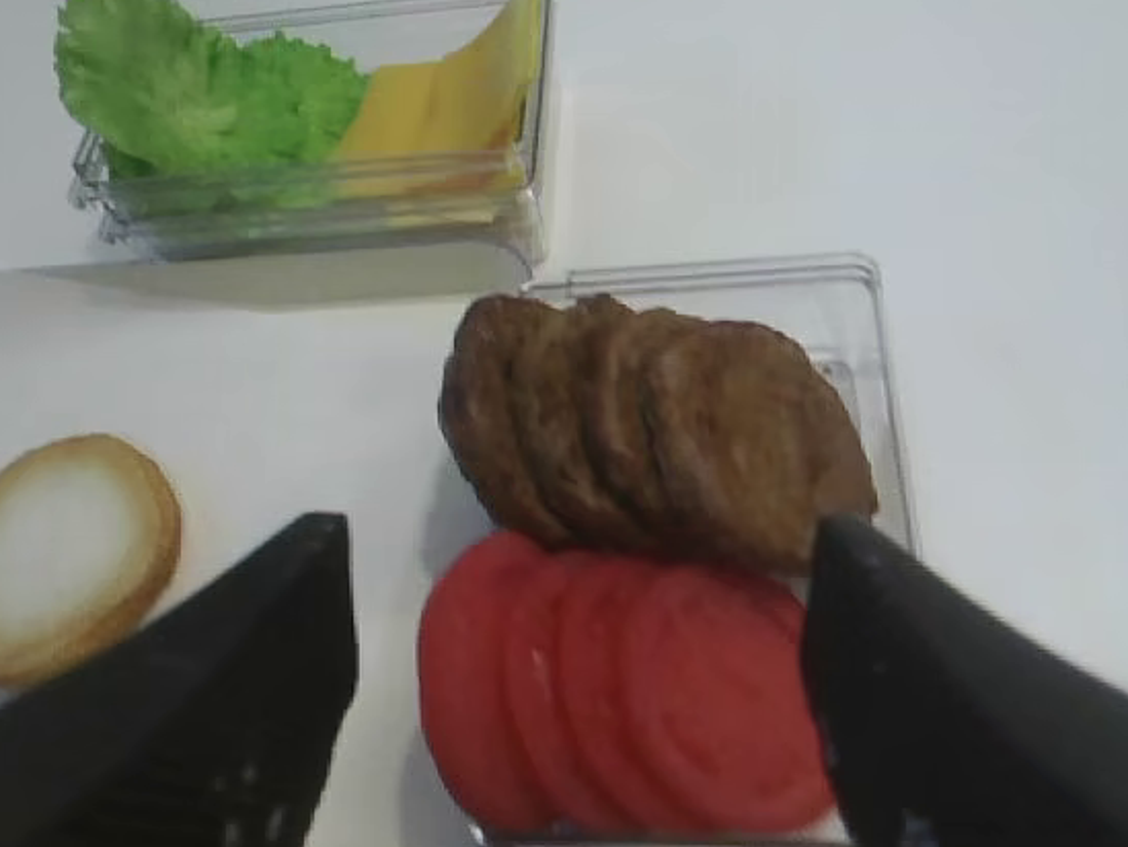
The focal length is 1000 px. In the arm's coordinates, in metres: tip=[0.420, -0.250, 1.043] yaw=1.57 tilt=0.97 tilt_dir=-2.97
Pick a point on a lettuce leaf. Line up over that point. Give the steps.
Lettuce leaf: at (198, 93)
Where the gripper would land: (734, 831)
Offset right in the image ≈ -0.217 m
Offset up in the image ≈ 0.314 m
Image right, in the arm's axes = (cos(yaw), sin(yaw)) = (cos(1.57), sin(1.57)) = (0.001, 1.000)
Image up, in the arm's axes = (-sin(yaw), cos(yaw)) = (-1.000, 0.001)
Move = offset right * image right + offset up * image up = -0.217 * (0.001, 1.000) + 0.314 * (-1.000, 0.001) = (-0.314, -0.217) m
New position = tip + move = (0.420, -0.250) + (-0.314, -0.217) = (0.106, -0.467) m
Distance to move = sqrt((-0.314)^2 + (-0.217)^2) = 0.382 m
Lined up already (within 0.02 m)? 0.382 >= 0.02, so no
